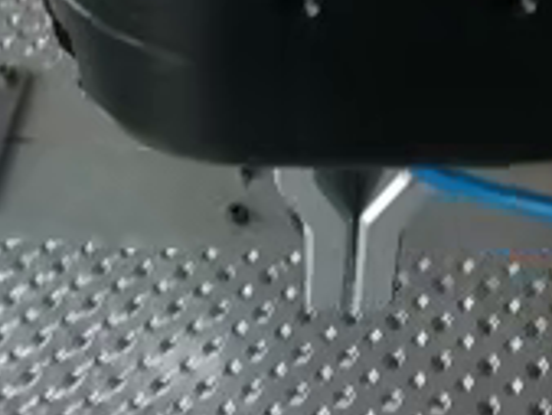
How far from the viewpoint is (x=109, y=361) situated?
44.2 cm

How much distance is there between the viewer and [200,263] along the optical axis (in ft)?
1.527

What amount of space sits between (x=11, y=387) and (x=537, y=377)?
229 millimetres

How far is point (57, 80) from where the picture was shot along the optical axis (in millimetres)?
550

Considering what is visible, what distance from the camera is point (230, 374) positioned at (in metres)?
0.432

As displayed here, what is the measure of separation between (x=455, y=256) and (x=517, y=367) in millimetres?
62

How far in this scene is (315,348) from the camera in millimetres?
432

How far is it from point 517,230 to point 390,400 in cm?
10.5

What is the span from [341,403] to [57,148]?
20.7 centimetres

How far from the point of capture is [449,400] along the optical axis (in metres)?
0.412

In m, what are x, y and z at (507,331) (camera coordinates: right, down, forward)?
(0.100, 0.054, 0.428)

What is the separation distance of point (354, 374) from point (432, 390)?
0.111ft

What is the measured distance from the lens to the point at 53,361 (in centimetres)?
44.3

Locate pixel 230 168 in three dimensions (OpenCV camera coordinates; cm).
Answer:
(-2.3, -2.0, 49.9)

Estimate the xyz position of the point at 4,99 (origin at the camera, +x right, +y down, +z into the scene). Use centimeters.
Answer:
(-14.6, -5.8, 53.9)

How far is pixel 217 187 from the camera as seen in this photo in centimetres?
49.3

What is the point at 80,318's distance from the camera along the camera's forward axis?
0.453 m
